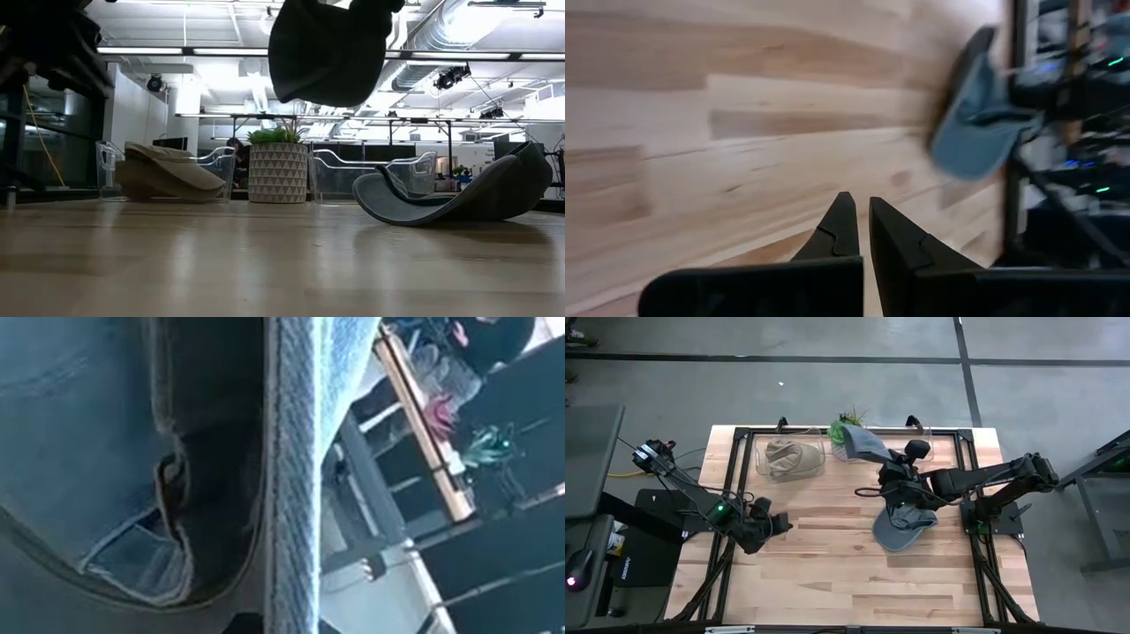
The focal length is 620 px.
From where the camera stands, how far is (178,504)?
0.12 m

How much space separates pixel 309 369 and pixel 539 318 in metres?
3.95

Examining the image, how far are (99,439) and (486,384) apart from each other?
12.506 ft

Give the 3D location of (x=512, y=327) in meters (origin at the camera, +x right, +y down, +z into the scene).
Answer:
(1.234, -0.792, 3.564)

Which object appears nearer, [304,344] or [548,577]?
[304,344]

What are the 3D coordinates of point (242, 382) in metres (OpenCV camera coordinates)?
(-0.008, -0.017, 0.119)

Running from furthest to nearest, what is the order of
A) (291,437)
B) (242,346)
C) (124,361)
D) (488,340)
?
(488,340)
(124,361)
(242,346)
(291,437)

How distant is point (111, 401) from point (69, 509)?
0.03 meters

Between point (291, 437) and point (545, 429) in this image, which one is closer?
point (291, 437)

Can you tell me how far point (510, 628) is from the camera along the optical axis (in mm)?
3846

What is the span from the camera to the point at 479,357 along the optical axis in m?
3.62

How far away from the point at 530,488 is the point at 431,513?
3.362 ft

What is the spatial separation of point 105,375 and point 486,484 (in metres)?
3.55

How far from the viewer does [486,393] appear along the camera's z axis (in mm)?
3736

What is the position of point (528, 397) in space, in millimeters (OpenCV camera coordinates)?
(1367, -428, 3675)

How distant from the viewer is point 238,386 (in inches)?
4.68

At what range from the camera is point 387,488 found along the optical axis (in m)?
2.96

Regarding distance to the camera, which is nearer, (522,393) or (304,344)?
(304,344)

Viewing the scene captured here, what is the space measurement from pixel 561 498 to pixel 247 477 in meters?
3.92

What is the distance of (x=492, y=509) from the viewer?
3.49 metres

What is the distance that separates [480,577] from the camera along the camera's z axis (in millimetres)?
3866

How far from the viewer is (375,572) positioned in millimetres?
3758

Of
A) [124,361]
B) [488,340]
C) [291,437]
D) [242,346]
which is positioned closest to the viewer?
[291,437]
